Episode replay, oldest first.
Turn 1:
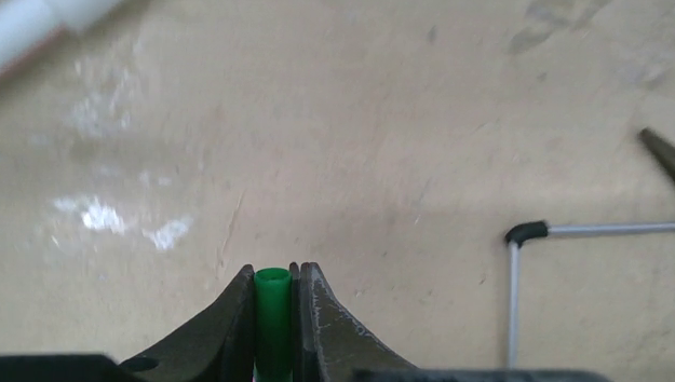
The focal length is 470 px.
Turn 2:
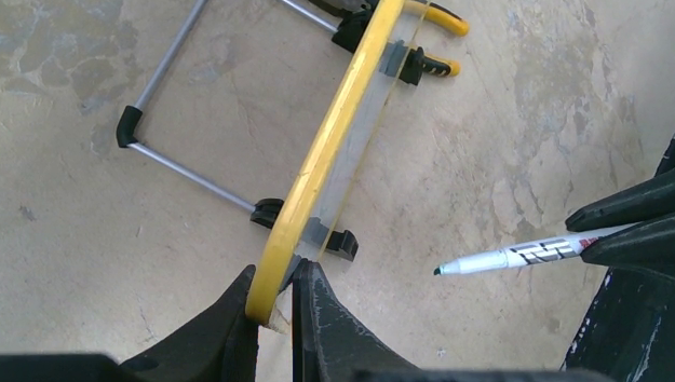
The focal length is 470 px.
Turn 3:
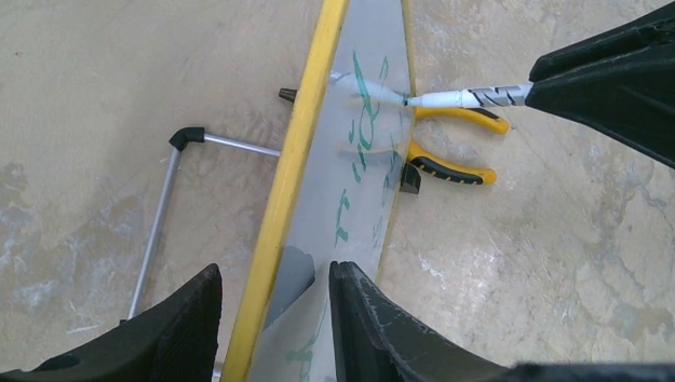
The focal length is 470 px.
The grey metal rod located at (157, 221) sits 0.307m from the camera.
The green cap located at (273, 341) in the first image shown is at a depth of 0.126m.
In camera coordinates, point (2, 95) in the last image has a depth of 0.305m.
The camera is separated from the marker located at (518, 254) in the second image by 0.206m.
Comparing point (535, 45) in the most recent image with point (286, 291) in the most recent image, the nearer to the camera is point (286, 291) in the most recent image.
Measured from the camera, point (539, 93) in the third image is 0.213m away.
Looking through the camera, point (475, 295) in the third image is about 0.331m away.
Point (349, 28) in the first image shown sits 0.273m from the camera.
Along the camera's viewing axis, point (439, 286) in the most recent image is 0.328m out.
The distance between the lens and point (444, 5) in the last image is 0.361m.
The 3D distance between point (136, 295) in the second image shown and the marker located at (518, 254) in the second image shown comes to 0.215m.
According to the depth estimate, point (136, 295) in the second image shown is 0.273m from the camera.
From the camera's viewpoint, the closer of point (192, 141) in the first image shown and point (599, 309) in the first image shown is point (192, 141) in the first image shown.
